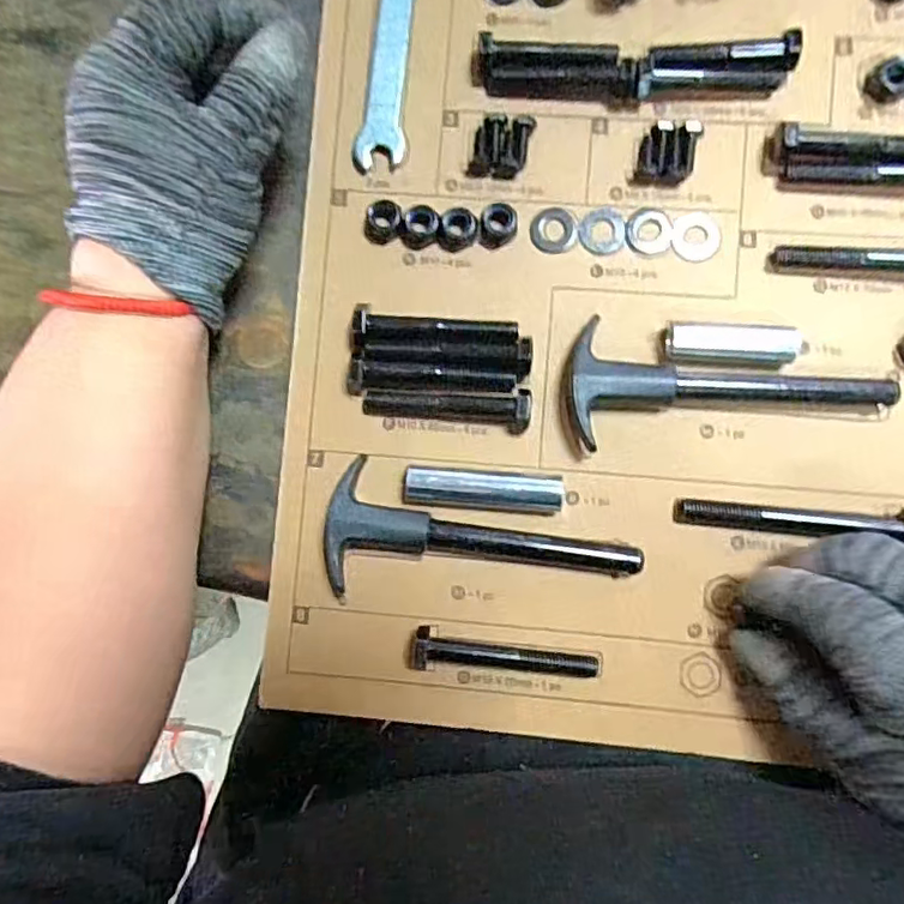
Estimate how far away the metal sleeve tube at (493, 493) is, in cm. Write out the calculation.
Endpoints: (402, 483), (564, 496)
Actual size ≈ 6.9 cm
Apparent size = √((564 − 402)² + (496 − 483)²) = 163 px
Focal length ≈ 670 px
Distance = focal length × actual size ÷ apparent size = 670 × 6.9 ÷ 163 = 28.4 cm
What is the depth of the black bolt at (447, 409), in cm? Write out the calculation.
Endpoints: (363, 411), (531, 411)
Actual size ≈ 7.1 cm
Apparent size = 531 − 363 = 168 px
Distance = focal length × actual size ÷ apparent size = 670 × 7.1 ÷ 168 = 28.3 cm
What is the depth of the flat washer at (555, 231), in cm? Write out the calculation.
Endpoints: (552, 207), (552, 254)
Actual size ≈ 2.0 cm
Apparent size = 254 − 207 = 47 px
Distance = focal length × actual size ÷ apparent size = 670 × 2.0 ÷ 47 = 28.5 cm
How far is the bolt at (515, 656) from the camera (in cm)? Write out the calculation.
Endpoints: (409, 647), (599, 658)
Actual size ≈ 7.9 cm
Apparent size = √((599 − 409)² + (658 − 647)²) = 190 px
Distance = focal length × actual size ÷ apparent size = 670 × 7.9 ÷ 190 = 27.9 cm
